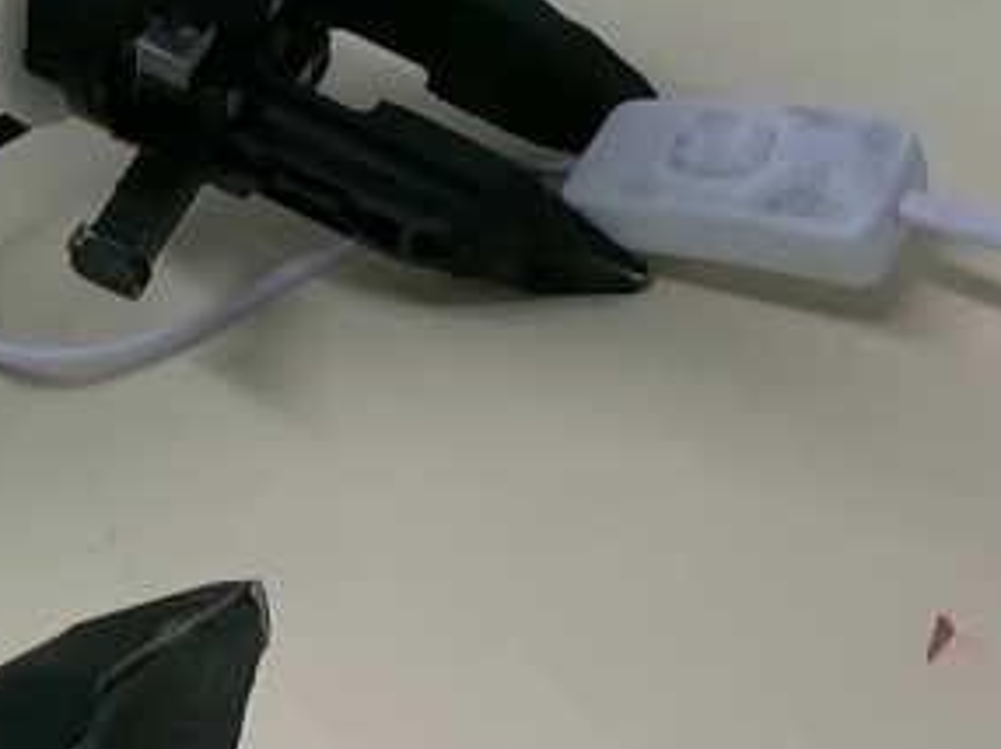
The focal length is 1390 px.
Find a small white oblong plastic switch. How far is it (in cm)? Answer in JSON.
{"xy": [754, 183], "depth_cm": 21.7}
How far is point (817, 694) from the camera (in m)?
0.186
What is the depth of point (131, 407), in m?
0.253
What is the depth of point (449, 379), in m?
0.238
